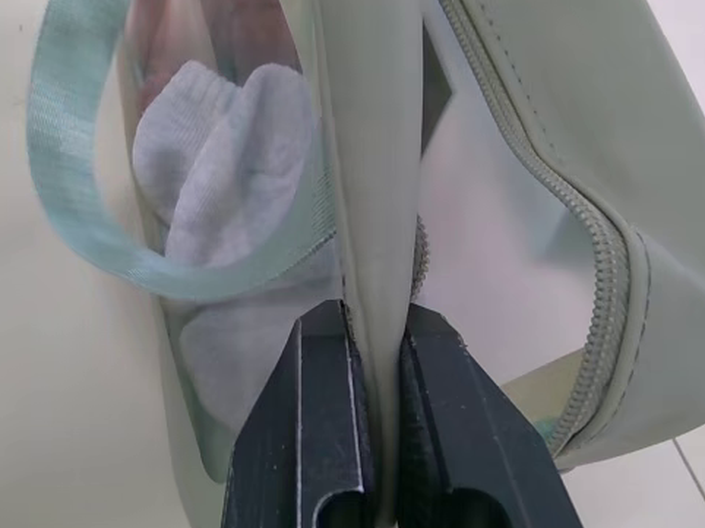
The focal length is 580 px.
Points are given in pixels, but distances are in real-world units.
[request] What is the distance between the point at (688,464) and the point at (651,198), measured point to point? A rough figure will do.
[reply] 0.23 m.
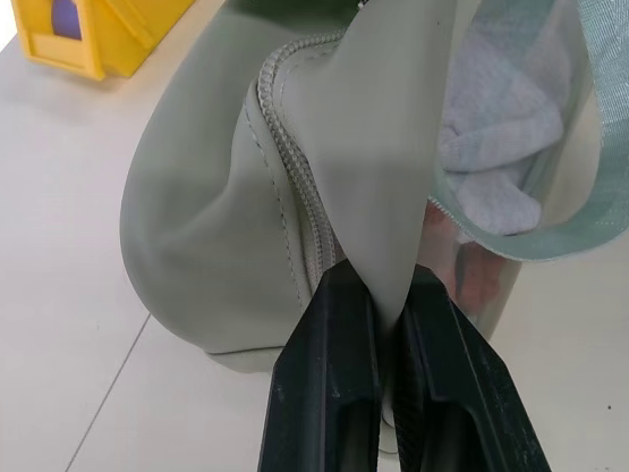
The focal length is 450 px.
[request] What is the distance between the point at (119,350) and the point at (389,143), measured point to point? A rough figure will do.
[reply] 0.25 m.
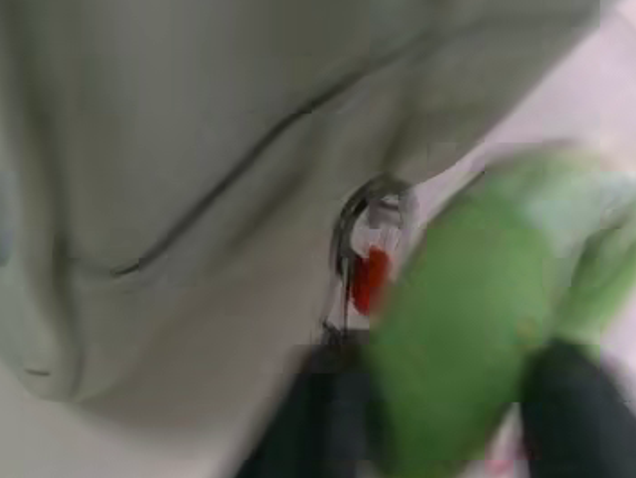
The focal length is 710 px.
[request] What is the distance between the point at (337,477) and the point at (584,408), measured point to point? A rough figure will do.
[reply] 0.03 m.
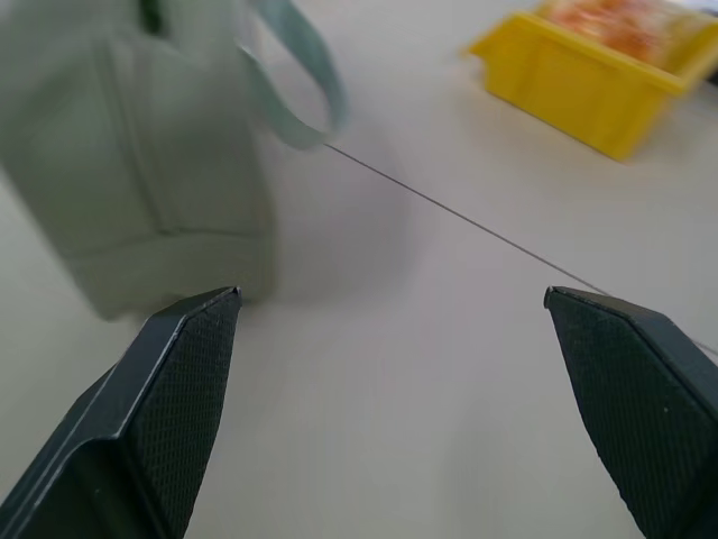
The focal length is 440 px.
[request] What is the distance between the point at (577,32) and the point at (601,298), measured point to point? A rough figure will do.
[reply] 0.37 m.
